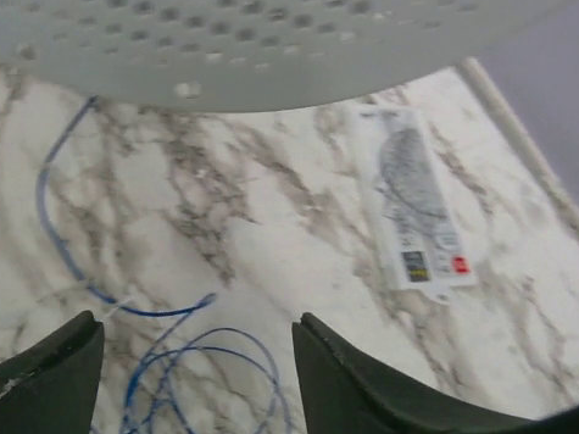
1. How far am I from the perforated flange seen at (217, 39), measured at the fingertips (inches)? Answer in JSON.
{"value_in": 3.5}
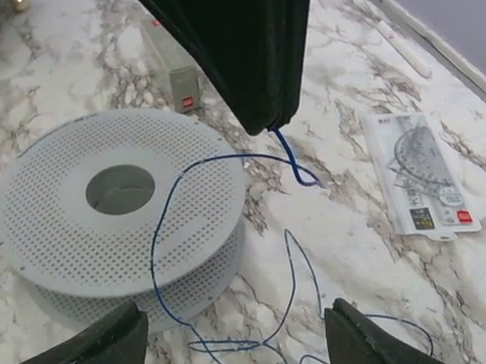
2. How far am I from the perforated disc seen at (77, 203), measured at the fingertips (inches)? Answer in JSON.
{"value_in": 10.1}
